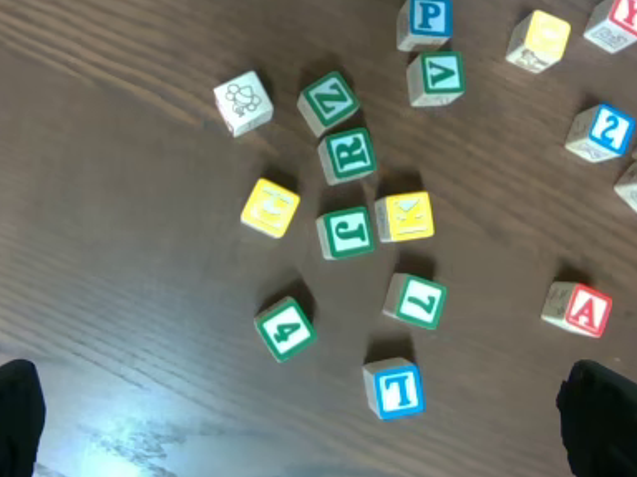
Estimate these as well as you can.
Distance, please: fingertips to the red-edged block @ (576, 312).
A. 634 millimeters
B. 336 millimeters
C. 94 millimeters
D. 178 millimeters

B

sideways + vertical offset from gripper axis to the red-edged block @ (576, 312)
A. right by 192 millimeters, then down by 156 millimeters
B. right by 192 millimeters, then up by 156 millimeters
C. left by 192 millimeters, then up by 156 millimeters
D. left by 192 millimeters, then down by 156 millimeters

A

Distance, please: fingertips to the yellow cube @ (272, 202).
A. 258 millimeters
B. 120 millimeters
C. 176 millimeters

A

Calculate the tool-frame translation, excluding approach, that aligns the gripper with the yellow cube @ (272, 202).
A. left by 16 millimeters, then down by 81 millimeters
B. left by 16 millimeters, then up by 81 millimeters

A

